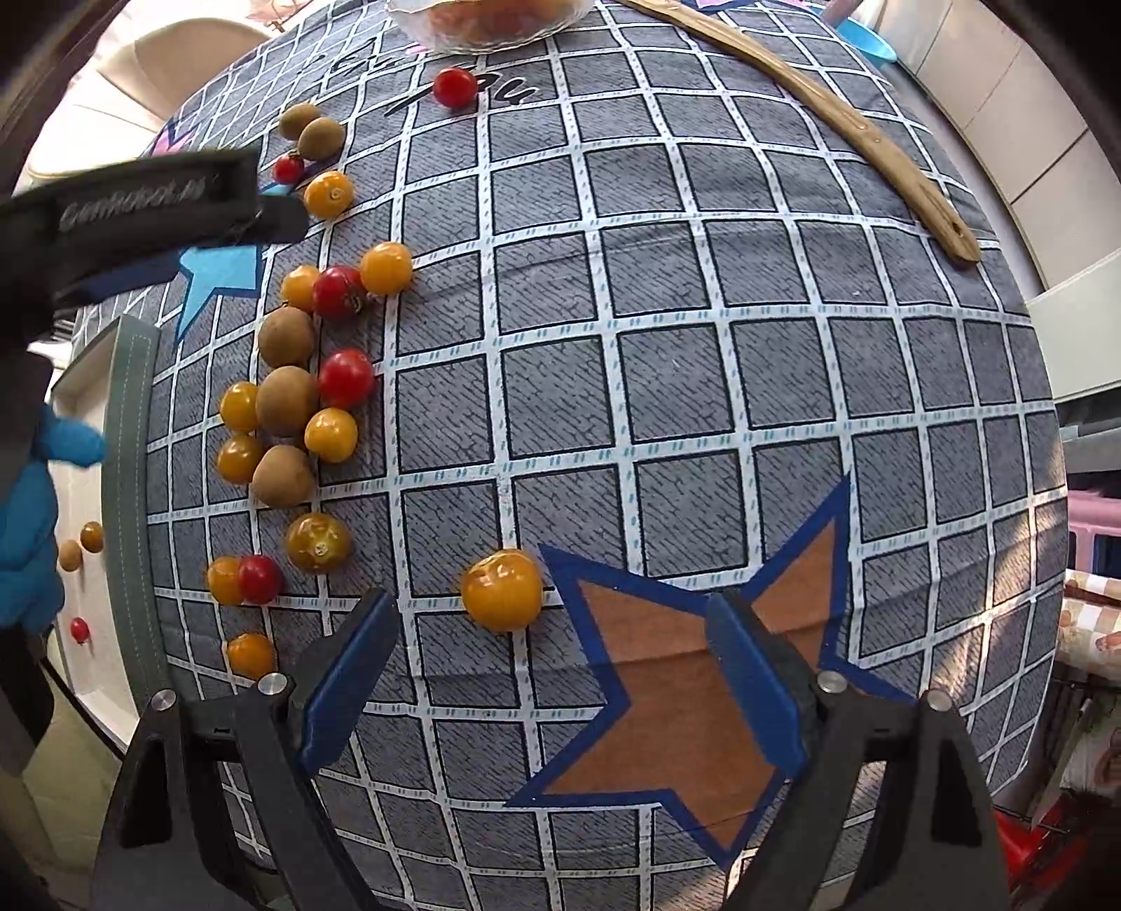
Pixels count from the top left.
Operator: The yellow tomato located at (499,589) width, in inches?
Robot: I'd put it at 1.0 in.
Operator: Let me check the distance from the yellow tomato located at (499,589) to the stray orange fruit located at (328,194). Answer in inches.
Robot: Somewhere around 7.2 in.
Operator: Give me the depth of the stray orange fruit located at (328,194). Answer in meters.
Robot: About 0.145 m from the camera.
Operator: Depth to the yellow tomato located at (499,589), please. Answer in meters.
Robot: 0.120 m or so.
